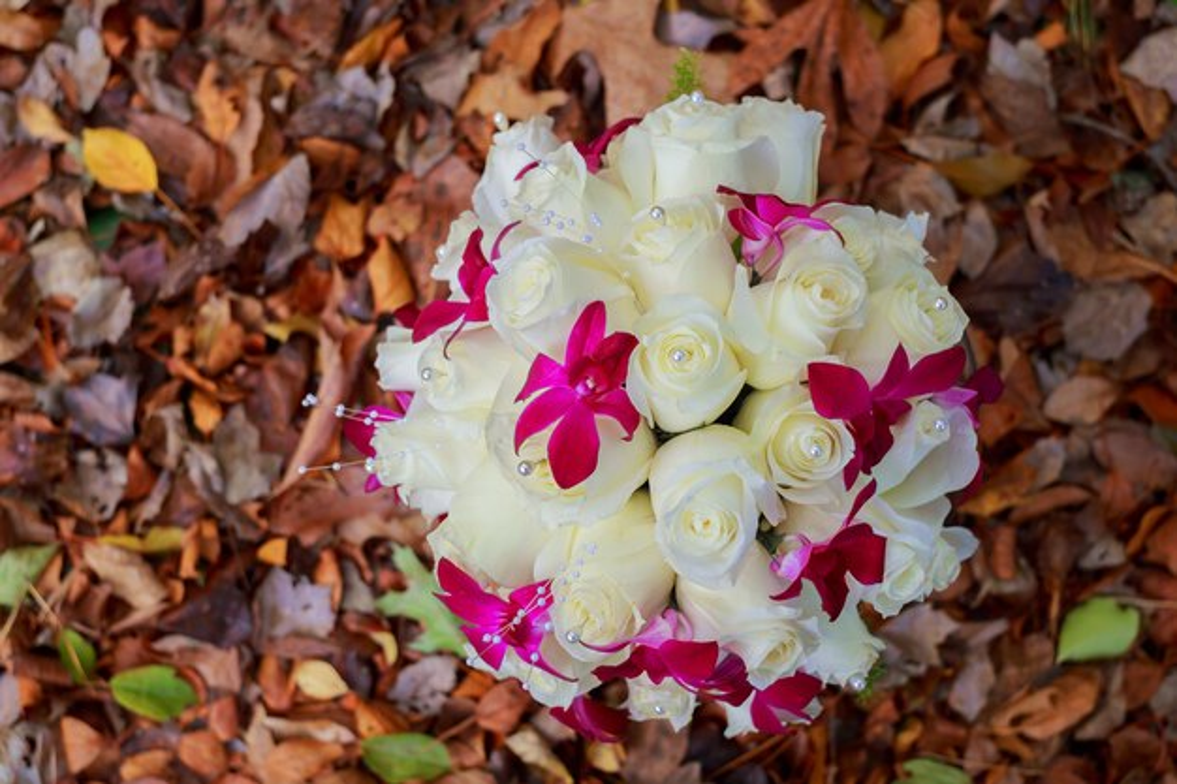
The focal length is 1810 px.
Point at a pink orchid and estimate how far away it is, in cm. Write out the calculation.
Pixel: (580, 395)
Edge pixels: (557, 484), (604, 303)
Apparent span = √((604 − 557)² + (484 − 303)²) = 187 px
Real span ≈ 6.8 cm
Distance = focal length × real span ÷ apparent span = 1810 × 6.8 ÷ 187 = 65.8 cm
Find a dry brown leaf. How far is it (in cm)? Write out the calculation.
Pixel: (506, 96)
Edge pixels: (465, 94), (566, 100)
Apparent span = √((566 − 465)² + (100 − 94)²) = 101 px
Real span ≈ 5.6 cm
Distance = focal length × real span ÷ apparent span = 1810 × 5.6 ÷ 101 = 100.4 cm
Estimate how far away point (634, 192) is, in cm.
72.0
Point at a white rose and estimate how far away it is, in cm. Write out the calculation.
Pixel: (721, 151)
Edge pixels: (610, 155), (818, 145)
Apparent span = √((818 − 610)² + (155 − 145)²) = 208 px
Real span ≈ 8.3 cm
Distance = focal length × real span ÷ apparent span = 1810 × 8.3 ÷ 208 = 72.2 cm
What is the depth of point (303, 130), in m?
1.005
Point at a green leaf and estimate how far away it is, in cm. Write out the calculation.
Pixel: (423, 606)
Edge pixels: (393, 549), (459, 655)
Apparent span = √((459 − 393)² + (655 − 549)²) = 125 px
Real span ≈ 6.5 cm
Distance = focal length × real span ÷ apparent span = 1810 × 6.5 ÷ 125 = 94.1 cm
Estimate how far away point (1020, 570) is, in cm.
95.3
